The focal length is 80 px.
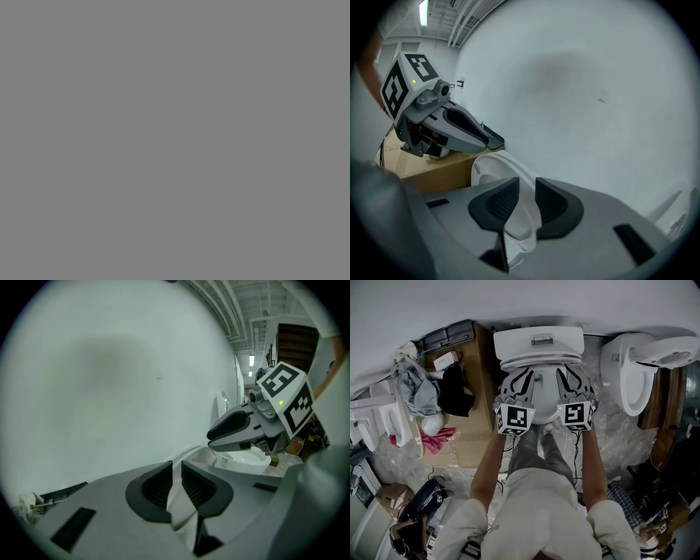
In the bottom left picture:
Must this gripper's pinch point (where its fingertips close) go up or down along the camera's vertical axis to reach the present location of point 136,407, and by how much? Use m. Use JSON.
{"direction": "up", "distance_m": 0.106}

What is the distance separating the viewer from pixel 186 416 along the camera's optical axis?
53.5 centimetres

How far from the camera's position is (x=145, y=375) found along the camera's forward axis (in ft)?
1.035

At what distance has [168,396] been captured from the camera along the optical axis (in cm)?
41.4

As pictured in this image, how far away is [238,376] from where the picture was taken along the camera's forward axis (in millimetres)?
2189

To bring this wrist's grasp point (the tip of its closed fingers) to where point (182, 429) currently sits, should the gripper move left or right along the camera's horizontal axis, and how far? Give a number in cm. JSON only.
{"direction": "right", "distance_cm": 4.2}

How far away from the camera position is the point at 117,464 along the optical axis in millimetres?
273

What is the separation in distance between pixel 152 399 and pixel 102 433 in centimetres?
24.2

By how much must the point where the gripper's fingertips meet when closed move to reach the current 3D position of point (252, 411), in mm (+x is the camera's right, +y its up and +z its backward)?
(138, 70, -14)

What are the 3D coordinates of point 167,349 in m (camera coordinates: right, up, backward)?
(-0.044, 0.382, -0.362)

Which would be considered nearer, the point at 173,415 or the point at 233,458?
the point at 173,415

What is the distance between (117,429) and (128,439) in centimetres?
6.0

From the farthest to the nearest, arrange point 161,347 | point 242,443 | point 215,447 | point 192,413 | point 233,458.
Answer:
1. point 233,458
2. point 192,413
3. point 161,347
4. point 215,447
5. point 242,443

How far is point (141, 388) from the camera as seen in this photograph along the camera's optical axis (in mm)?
314

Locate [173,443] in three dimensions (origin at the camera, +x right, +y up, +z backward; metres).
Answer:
(-0.009, -0.142, -0.482)

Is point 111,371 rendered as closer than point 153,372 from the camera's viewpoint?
Yes

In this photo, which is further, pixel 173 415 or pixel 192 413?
pixel 192 413

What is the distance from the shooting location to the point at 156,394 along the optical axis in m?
0.368

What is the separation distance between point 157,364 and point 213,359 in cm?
78.3

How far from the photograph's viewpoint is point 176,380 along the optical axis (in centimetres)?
43.5

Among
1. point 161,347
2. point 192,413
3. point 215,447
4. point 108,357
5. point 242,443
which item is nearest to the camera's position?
point 242,443

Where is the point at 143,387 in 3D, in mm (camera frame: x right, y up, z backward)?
(-132, 139, -320)

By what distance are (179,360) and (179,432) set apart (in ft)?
1.438

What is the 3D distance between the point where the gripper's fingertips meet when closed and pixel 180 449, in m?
0.447

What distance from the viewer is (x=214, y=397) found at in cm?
84.6

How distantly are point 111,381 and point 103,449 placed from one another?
247mm

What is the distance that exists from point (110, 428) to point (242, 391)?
4.835 m
